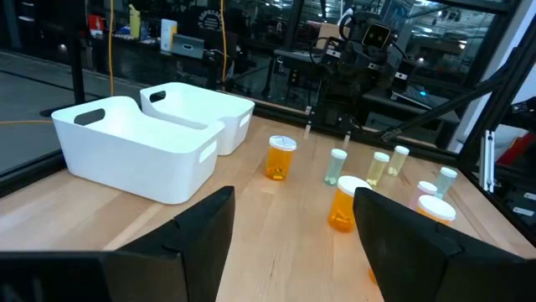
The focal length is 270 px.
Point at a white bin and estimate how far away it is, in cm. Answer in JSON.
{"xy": [146, 155], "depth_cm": 32.5}
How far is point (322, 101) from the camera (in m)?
0.711
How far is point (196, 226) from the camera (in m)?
0.071
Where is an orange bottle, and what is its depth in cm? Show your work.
Location: (341, 221)
Opposite edges: (336, 229), (357, 178)
Span in pixels = sqrt((357 - 336)^2 + (229 - 178)^2) = 55 px
Real span: about 7.6 cm
Distance from the camera = focal length * real span / span in pixels = 270 * 7.6 / 55 = 37.3 cm
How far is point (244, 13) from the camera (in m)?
2.599
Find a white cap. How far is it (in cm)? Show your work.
Location: (281, 143)
Opposite edges: (270, 141), (297, 145)
Span in pixels = sqrt((297 - 270)^2 + (145 - 141)^2) = 27 px
Real span: about 4.5 cm
Distance from the camera = focal length * real span / span in pixels = 270 * 4.5 / 27 = 45.0 cm
